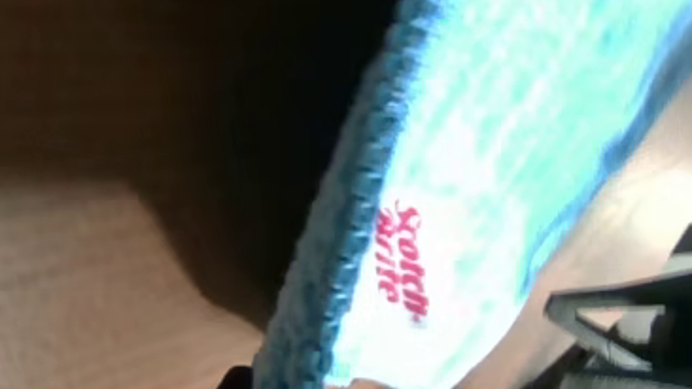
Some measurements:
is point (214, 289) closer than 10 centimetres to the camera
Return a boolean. false
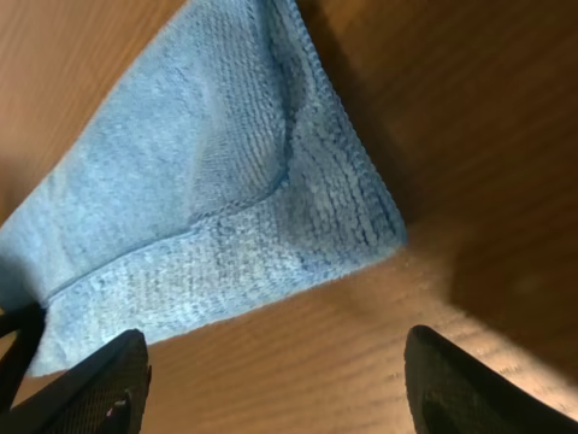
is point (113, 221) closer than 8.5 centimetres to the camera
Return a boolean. false
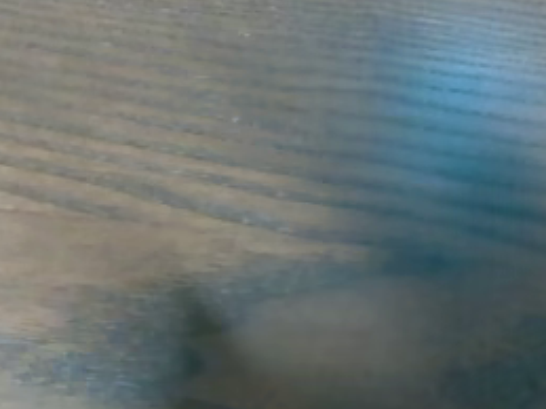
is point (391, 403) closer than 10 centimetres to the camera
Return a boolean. false
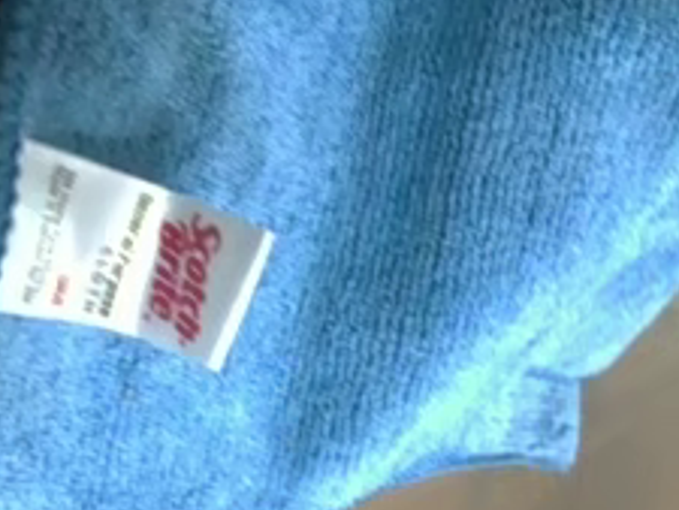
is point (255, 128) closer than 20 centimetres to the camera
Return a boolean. true
